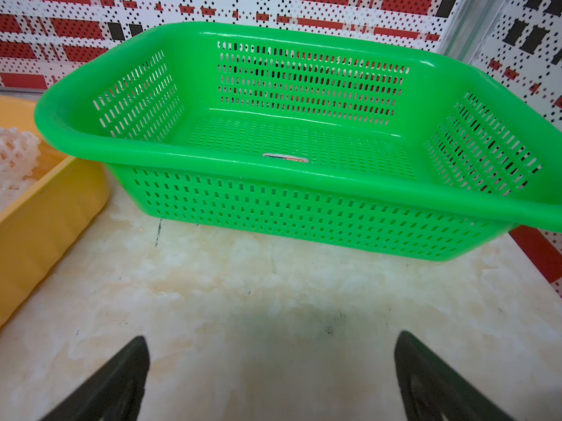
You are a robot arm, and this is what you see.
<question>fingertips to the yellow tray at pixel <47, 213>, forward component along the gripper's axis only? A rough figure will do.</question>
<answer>Roughly 3 in.</answer>
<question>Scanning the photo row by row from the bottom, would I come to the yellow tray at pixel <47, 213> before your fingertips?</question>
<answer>No.</answer>
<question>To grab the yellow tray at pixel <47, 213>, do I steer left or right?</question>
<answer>left</answer>
